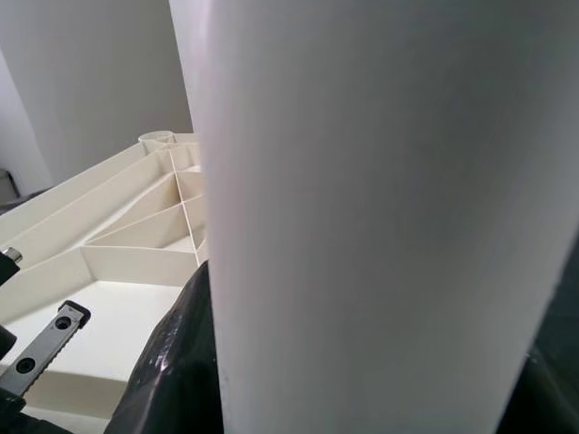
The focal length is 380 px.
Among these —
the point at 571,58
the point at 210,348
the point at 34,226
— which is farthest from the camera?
the point at 34,226

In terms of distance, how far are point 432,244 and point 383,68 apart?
2.3 centimetres

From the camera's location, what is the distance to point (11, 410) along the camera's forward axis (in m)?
0.148

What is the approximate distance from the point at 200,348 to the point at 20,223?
0.425 meters

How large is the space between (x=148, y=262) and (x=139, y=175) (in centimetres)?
22.8

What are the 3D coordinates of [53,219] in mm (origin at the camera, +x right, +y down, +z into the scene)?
(-241, 2, 387)

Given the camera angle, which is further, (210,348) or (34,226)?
(34,226)

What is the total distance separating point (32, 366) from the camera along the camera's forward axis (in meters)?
0.156

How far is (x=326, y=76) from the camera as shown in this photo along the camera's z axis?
46 mm

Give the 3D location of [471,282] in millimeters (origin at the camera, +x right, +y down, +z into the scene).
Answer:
(25, 9, 51)

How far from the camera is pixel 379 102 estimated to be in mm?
45

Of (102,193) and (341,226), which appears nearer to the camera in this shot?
(341,226)

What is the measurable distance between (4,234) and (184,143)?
10.19 inches

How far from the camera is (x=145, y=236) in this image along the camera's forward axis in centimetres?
36.2

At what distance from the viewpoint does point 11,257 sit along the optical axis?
202 millimetres

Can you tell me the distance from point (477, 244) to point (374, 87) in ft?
0.080

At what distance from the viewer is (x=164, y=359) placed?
61 millimetres

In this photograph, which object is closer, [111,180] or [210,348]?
[210,348]

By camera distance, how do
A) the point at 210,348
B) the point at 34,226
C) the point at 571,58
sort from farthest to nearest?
the point at 34,226 → the point at 210,348 → the point at 571,58

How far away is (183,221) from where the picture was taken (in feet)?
1.277

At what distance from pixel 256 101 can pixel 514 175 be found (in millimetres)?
34

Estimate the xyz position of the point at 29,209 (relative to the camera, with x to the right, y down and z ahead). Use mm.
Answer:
(-282, -8, 411)

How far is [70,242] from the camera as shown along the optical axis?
0.389 metres
